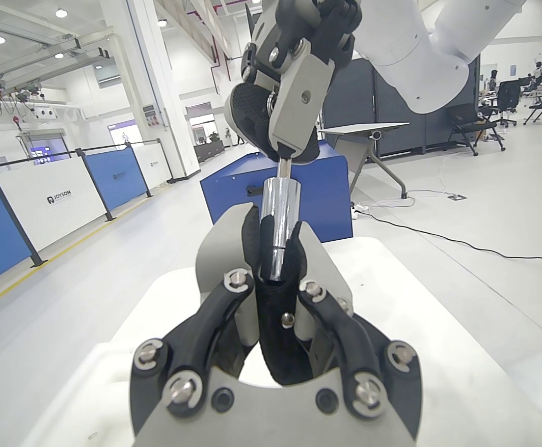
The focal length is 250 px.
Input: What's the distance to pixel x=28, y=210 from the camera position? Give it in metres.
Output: 2.805
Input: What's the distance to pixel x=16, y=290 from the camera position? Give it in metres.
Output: 2.221
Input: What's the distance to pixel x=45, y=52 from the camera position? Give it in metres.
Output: 5.067
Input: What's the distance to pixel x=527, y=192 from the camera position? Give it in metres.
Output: 1.997
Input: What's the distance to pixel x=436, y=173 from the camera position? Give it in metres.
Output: 2.937
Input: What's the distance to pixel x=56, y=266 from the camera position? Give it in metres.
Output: 2.597
